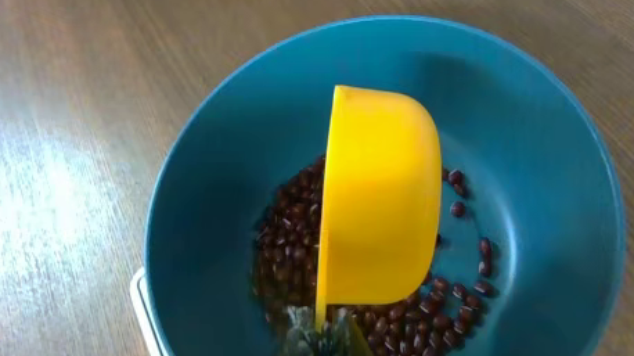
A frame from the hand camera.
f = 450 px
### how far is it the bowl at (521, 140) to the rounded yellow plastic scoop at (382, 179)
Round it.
Looks like 11 cm.

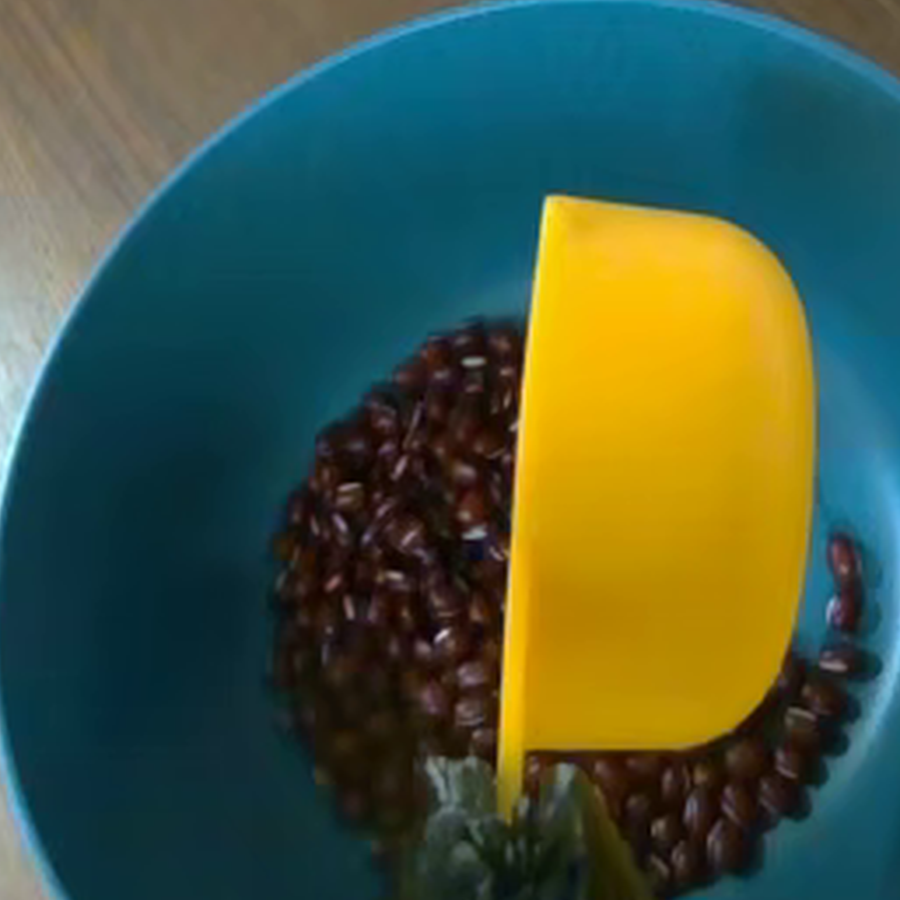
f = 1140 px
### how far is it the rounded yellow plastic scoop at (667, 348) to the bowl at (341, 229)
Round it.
Looks like 13 cm.

